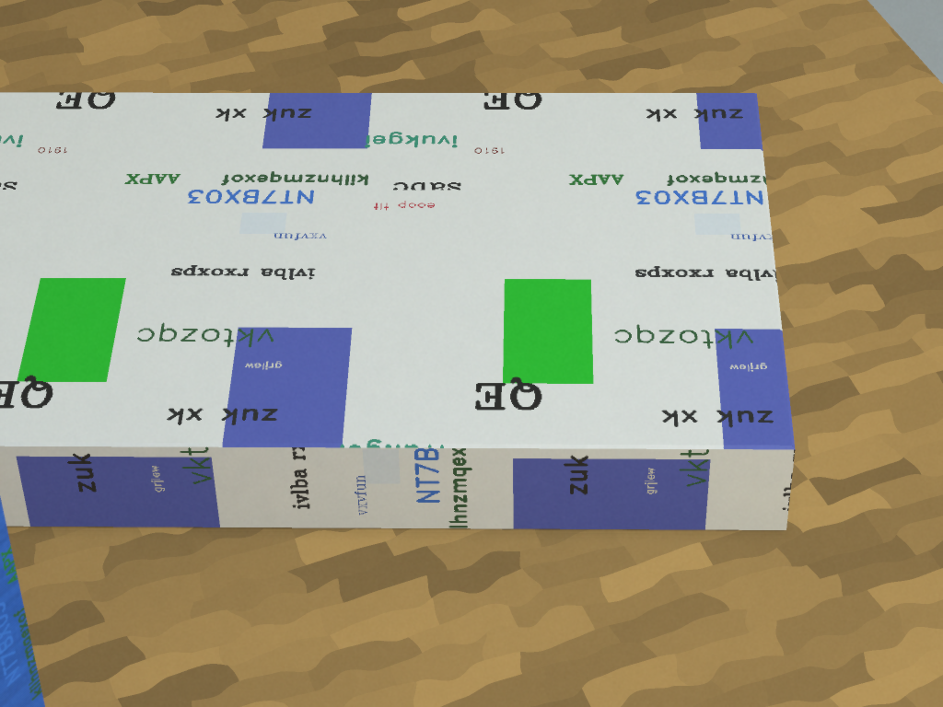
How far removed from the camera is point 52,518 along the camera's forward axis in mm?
669

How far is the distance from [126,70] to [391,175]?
14.1cm

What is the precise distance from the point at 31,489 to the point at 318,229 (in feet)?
0.382

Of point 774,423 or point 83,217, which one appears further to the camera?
point 83,217

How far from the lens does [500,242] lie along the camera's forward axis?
2.318 ft

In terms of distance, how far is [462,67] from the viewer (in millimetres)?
825

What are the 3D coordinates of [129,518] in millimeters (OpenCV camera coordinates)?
(-94, 45, 668)

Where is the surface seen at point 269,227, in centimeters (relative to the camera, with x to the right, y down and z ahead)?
(-5.9, -3.7, 71.3)

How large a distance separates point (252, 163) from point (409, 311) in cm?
8.4

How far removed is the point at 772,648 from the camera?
2.087 ft

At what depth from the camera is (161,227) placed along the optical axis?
2.342 feet

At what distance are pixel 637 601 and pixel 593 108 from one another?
0.579ft

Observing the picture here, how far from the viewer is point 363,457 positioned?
2.132 ft

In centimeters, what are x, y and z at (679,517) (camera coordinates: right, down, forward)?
(5.7, 4.5, 66.3)

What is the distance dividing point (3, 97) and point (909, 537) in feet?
1.025

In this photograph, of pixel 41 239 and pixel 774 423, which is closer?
pixel 774 423

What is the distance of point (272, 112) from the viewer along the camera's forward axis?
0.754 m

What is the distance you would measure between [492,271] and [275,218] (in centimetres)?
6.8

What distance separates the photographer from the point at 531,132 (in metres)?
0.745

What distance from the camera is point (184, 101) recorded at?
29.86 inches
